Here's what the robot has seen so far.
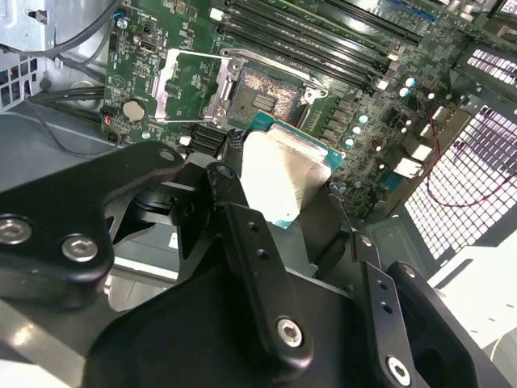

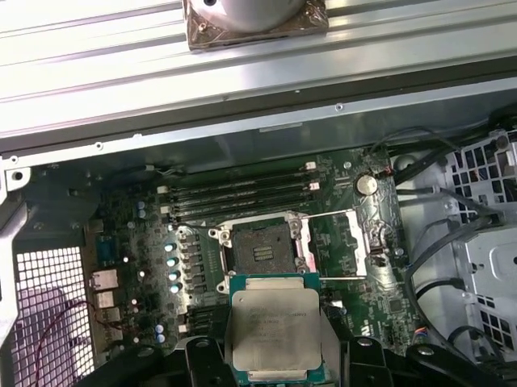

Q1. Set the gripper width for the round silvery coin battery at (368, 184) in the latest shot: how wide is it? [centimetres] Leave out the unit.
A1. 2.1

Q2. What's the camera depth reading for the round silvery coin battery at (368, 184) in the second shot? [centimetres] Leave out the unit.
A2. 32.0

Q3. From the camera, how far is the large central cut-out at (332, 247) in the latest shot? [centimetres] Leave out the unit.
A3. 32.1

